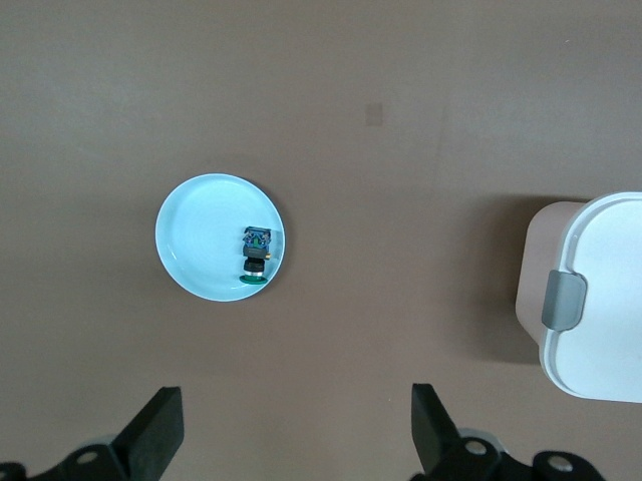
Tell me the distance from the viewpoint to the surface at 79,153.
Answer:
54.6 centimeters
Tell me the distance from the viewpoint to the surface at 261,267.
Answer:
54.7 centimeters
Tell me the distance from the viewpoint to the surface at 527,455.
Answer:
62.7 centimeters
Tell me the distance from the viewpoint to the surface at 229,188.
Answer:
54.8 centimeters
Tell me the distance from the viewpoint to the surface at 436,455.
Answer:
11.4 centimeters
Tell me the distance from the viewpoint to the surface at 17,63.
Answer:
52.4 centimeters
